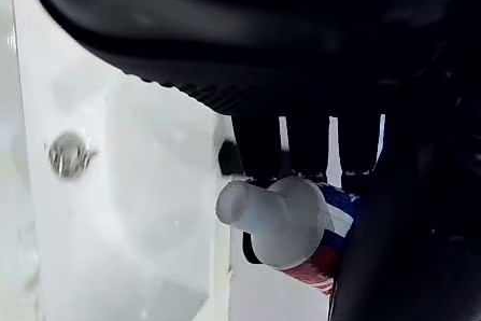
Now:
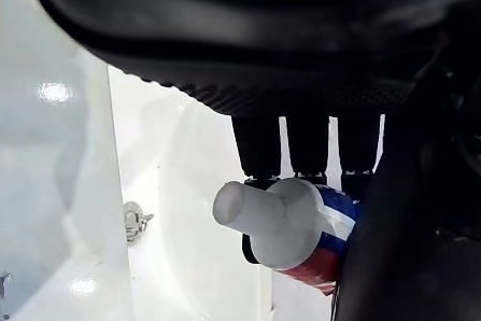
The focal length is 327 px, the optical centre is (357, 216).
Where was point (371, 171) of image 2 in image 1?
on the gripper
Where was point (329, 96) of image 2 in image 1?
on the gripper
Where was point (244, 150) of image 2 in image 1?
on the gripper
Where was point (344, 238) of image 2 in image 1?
on the gripper
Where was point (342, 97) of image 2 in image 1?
on the gripper
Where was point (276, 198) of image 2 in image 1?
on the gripper
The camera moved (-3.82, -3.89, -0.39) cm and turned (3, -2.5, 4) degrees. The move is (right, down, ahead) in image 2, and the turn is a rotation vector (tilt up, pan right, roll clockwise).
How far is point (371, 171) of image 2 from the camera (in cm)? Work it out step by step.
In image 1: it moves with the camera, so can't triangulate
Depth by eye ≈ 12.0 cm
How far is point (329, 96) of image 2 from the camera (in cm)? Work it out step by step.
In image 1: it moves with the camera, so can't triangulate
Depth by eye ≈ 6.7 cm
